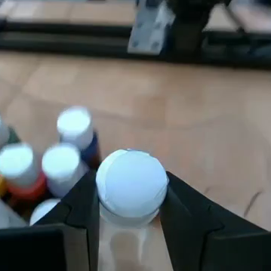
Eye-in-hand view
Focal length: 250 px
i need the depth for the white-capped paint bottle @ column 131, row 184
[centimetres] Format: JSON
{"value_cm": 8.8}

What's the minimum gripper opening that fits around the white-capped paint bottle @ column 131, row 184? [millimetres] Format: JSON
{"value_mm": 25}

